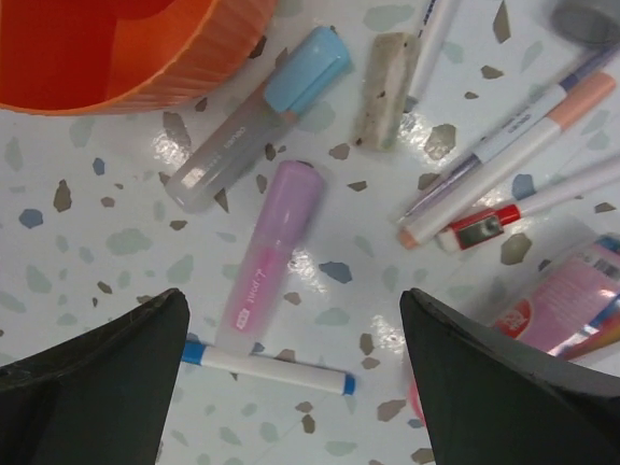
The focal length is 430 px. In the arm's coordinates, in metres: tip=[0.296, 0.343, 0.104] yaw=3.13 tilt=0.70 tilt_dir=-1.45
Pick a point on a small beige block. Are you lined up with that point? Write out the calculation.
Small beige block: at (384, 90)
Spot straight below the gripper: (313, 249)
Error right in the picture ≈ 0.035 m
Error up in the picture ≈ 0.080 m
Picture right, in the arm's axes = (cos(yaw), sin(yaw)) = (cos(3.13), sin(3.13)) = (-1.000, 0.012)
Picture up, in the arm's axes = (-sin(yaw), cos(yaw)) = (-0.012, -1.000)
Move = error right · picture right + error up · picture up = 0.035 · (-1.000, 0.012) + 0.080 · (-0.012, -1.000) = (-0.036, -0.080) m
Target = tip + move = (0.296, 0.343) + (-0.036, -0.080) = (0.260, 0.263) m
Distance to move = √((-0.036)² + (-0.080)²) = 0.088 m
Lined up (within 0.02 m)? 0.088 ≥ 0.02, so no
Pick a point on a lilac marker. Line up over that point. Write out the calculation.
Lilac marker: at (272, 253)
Spot straight below the gripper: (313, 249)
Error right in the picture ≈ -0.020 m
Error up in the picture ≈ 0.000 m
Picture right, in the arm's axes = (cos(yaw), sin(yaw)) = (cos(3.13), sin(3.13)) = (-1.000, 0.012)
Picture up, in the arm's axes = (-sin(yaw), cos(yaw)) = (-0.012, -1.000)
Move = error right · picture right + error up · picture up = -0.020 · (-1.000, 0.012) + 0.000 · (-0.012, -1.000) = (0.020, 0.000) m
Target = tip + move = (0.296, 0.343) + (0.020, 0.000) = (0.316, 0.343) m
Distance to move = √(0.020² + 0.000²) = 0.02000 m
Lined up before moving (within 0.02 m)? 0.02000 ≥ 0.02, so no
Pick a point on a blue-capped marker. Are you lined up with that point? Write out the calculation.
Blue-capped marker: at (257, 128)
Spot straight below the gripper: (313, 249)
Error right in the picture ≈ -0.027 m
Error up in the picture ≈ 0.065 m
Picture right, in the arm's axes = (cos(yaw), sin(yaw)) = (cos(3.13), sin(3.13)) = (-1.000, 0.012)
Picture up, in the arm's axes = (-sin(yaw), cos(yaw)) = (-0.012, -1.000)
Move = error right · picture right + error up · picture up = -0.027 · (-1.000, 0.012) + 0.065 · (-0.012, -1.000) = (0.026, -0.065) m
Target = tip + move = (0.296, 0.343) + (0.026, -0.065) = (0.322, 0.278) m
Distance to move = √(0.026² + (-0.065)²) = 0.070 m
Lined up (within 0.02 m)? 0.070 ≥ 0.02, so no
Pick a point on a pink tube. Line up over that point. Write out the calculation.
Pink tube: at (568, 295)
Spot straight below the gripper: (313, 249)
Error right in the picture ≈ 0.122 m
Error up in the picture ≈ -0.013 m
Picture right, in the arm's axes = (cos(yaw), sin(yaw)) = (cos(3.13), sin(3.13)) = (-1.000, 0.012)
Picture up, in the arm's axes = (-sin(yaw), cos(yaw)) = (-0.012, -1.000)
Move = error right · picture right + error up · picture up = 0.122 · (-1.000, 0.012) + (-0.013) · (-0.012, -1.000) = (-0.122, 0.014) m
Target = tip + move = (0.296, 0.343) + (-0.122, 0.014) = (0.174, 0.357) m
Distance to move = √((-0.122)² + 0.014²) = 0.123 m
Lined up before moving (within 0.02 m)? 0.123 ≥ 0.02, so no
